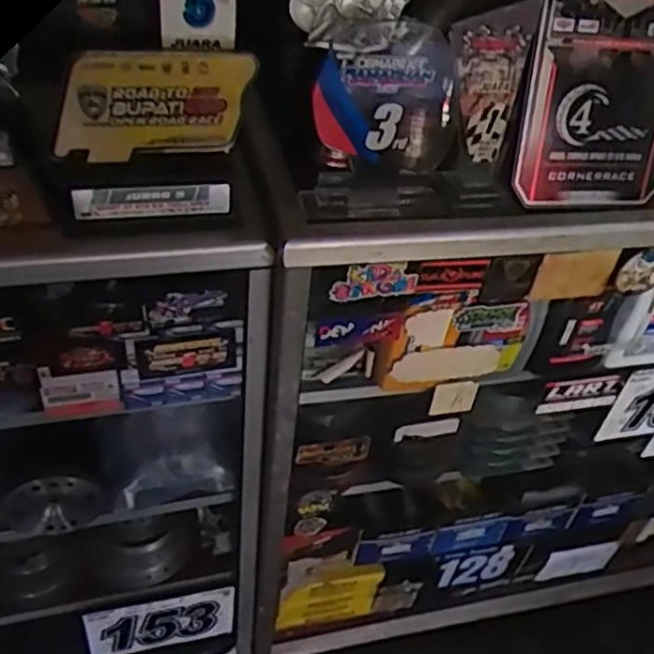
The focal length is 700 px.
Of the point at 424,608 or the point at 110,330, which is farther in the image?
the point at 424,608

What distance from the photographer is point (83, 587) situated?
3.594 ft

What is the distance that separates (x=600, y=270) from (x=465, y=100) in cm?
26.1

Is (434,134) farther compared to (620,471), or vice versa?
(620,471)

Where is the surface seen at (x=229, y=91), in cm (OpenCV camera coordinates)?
(-9.2, -22.1, 65.3)

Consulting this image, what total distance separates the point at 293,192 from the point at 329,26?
0.170m

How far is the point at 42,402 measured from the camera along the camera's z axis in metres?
0.779

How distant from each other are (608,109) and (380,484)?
628 mm

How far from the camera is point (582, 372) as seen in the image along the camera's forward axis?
0.934m

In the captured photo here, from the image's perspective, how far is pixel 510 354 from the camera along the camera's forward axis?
869mm

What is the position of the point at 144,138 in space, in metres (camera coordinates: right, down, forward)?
(-0.176, -0.183, 0.676)

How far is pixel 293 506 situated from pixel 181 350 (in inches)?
13.01

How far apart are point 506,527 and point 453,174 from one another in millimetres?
694

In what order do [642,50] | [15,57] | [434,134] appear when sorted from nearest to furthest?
1. [15,57]
2. [642,50]
3. [434,134]

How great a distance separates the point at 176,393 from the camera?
813mm

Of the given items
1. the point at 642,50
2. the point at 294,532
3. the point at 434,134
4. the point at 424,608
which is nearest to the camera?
the point at 642,50

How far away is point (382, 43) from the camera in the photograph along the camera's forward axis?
27.37 inches

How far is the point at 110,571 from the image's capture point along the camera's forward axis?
1094mm

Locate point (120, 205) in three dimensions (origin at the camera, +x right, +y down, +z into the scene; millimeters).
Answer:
(-201, -118, 680)

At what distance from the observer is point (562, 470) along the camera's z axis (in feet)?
3.607

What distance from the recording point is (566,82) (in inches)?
27.47

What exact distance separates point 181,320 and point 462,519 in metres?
0.639

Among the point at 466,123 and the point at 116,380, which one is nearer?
the point at 466,123
